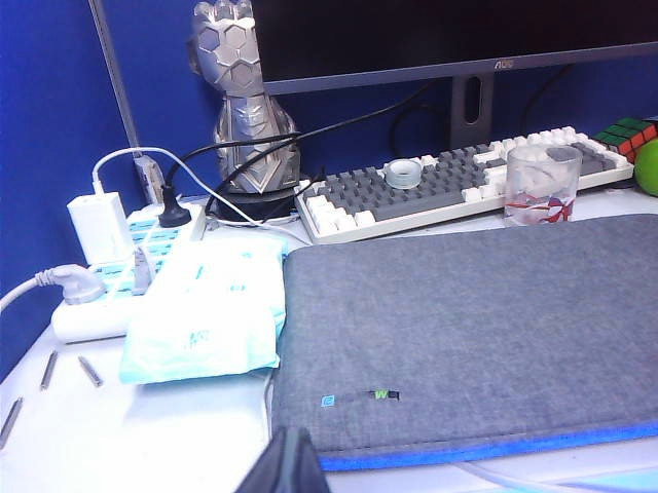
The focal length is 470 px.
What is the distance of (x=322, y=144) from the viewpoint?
766 millimetres

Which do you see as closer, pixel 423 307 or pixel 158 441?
pixel 158 441

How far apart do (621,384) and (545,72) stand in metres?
0.59

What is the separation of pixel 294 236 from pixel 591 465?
41.6 centimetres

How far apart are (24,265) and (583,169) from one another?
653mm

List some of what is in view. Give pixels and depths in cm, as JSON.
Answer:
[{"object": "power strip", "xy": [113, 289], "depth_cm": 44.5}, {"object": "gray bag", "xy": [483, 329], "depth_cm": 35.7}]

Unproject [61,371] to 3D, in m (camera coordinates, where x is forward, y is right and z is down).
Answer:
(0.392, -0.231, 0.103)

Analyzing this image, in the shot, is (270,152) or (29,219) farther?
(270,152)

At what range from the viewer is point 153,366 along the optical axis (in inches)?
12.88

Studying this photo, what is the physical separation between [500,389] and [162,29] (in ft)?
2.14

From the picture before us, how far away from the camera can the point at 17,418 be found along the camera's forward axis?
34.6 centimetres

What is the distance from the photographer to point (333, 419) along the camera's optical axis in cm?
28.0

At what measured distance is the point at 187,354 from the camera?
330 millimetres

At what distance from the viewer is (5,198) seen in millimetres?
420

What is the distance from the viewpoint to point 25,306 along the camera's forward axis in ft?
1.40

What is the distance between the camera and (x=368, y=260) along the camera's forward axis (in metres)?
0.46

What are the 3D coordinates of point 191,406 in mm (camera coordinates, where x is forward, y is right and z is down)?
(341, -106, 115)

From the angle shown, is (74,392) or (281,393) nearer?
(281,393)
